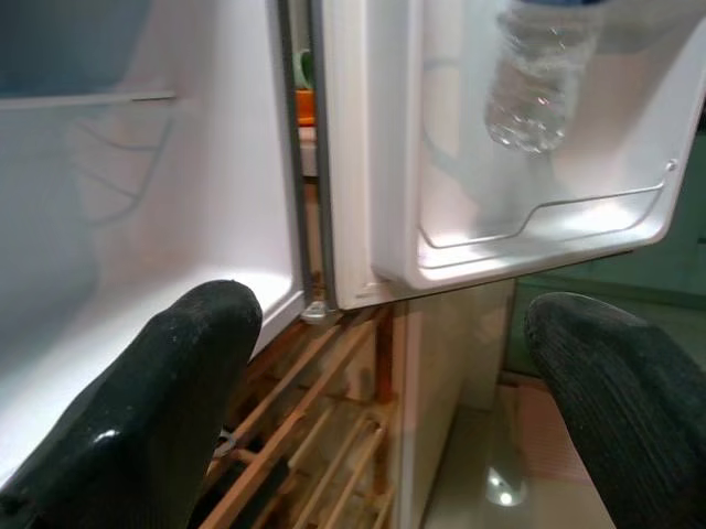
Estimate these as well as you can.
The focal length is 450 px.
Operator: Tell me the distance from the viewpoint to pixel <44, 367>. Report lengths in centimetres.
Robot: 34.5 centimetres.
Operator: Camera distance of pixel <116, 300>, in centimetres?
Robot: 43.6 centimetres.
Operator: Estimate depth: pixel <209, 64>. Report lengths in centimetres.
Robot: 38.8 centimetres.
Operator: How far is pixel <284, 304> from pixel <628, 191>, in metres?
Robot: 0.386 metres.
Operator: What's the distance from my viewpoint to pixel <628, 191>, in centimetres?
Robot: 48.6 centimetres.
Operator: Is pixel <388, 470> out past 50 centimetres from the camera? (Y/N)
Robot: Y.
